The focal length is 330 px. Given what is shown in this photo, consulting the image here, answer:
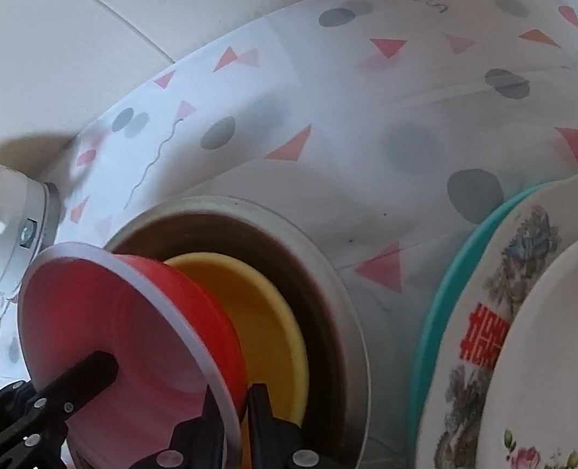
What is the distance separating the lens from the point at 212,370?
3.44 inches

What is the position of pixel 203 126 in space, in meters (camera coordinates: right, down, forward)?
(-0.058, -0.079, 0.227)

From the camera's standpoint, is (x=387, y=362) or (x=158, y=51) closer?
(x=387, y=362)

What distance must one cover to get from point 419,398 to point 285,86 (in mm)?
197

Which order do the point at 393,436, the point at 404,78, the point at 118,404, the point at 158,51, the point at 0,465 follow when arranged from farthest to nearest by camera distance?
the point at 158,51 → the point at 404,78 → the point at 118,404 → the point at 393,436 → the point at 0,465

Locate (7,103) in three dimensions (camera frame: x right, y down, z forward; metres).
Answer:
(-0.275, -0.158, 0.241)

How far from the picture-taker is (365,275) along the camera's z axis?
143mm

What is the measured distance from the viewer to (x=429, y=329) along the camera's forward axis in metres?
0.12

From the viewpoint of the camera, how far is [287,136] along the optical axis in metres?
0.20

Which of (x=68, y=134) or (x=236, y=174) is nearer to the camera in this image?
(x=236, y=174)

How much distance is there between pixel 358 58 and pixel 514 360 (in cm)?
19.4

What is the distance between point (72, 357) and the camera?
135mm

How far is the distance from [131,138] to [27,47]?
0.15 m

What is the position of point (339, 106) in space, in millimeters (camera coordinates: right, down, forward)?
(32, -78, 192)

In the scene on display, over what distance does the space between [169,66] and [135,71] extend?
1.35 inches

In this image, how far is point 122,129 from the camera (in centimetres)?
26.8

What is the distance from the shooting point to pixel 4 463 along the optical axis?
0.06m

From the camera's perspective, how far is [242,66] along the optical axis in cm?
23.8

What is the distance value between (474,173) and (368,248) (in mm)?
64

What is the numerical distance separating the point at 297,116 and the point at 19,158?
34.1cm

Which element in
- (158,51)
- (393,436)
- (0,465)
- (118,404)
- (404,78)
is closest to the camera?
(0,465)

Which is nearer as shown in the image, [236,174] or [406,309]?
[406,309]

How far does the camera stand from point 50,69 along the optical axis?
0.24 metres
